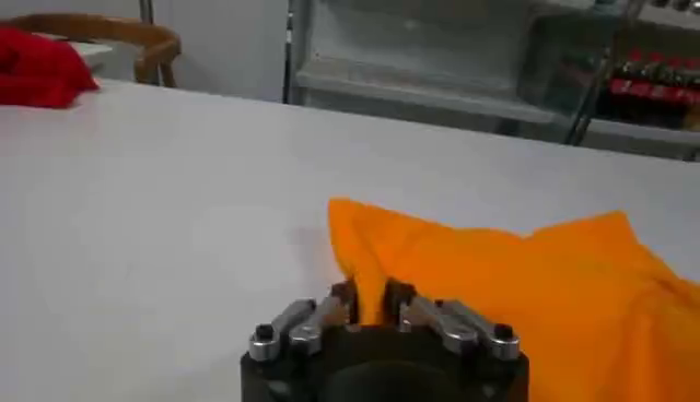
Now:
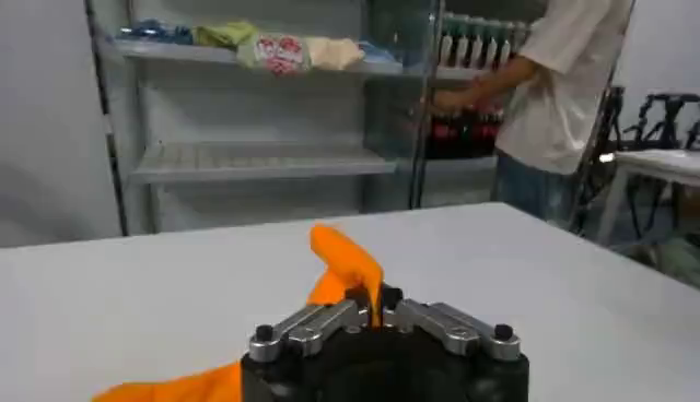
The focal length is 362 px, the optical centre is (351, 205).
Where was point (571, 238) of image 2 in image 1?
out of view
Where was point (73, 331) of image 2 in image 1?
[292, 155]
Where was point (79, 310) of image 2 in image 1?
[291, 144]
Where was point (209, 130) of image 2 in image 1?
[363, 50]
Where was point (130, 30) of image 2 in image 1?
out of view
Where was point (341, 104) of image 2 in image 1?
[502, 42]
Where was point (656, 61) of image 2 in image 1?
out of view
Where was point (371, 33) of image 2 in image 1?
out of view
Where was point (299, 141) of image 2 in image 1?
[446, 76]
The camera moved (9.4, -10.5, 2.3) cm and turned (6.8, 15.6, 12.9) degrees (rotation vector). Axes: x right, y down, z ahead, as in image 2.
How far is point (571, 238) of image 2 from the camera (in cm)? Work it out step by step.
Same point in image 1: out of view, so can't triangulate
Depth by eye ≈ 66.0 cm
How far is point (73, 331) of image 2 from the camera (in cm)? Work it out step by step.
Same point in image 1: (292, 155)
Lens distortion: small
With the camera's turn undone = (292, 155) rotated by (-6.8, -15.6, -12.9) degrees = (179, 223)
Shift in y = 223 - 331 = -108 px
Pixels from centre = 223 - 205 = 18 px
Depth = (focal length × move down - pixels from centre × move ahead) / shift = (362 × (-10.5) - 18 × 2.3) / (-108) = (-3801 - 41.4) / (-108) = -3842.4 / (-108) = 35.6 cm
